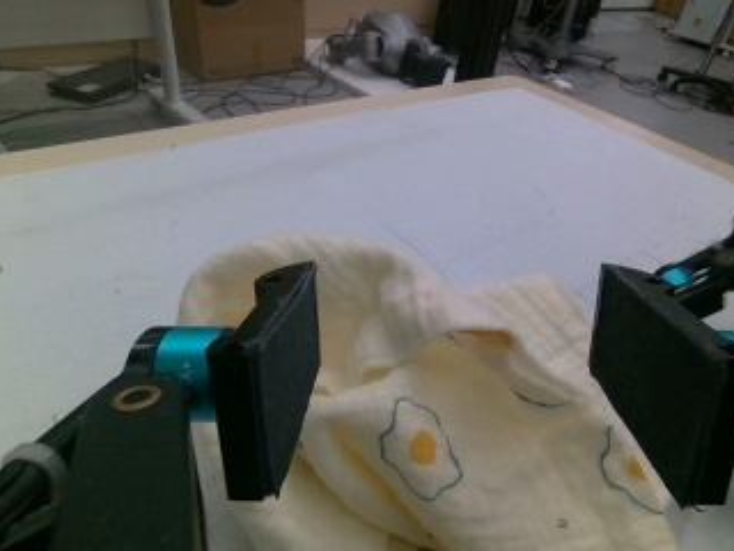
* **farther from lens, the cloth at pixel [427, 458] or the point at [556, 35]:** the point at [556, 35]
* **the point at [35, 113] vs the point at [60, 260] depth delta:** 61.4 inches
* **the point at [423, 490] distance from viewpoint:** 5.6 inches
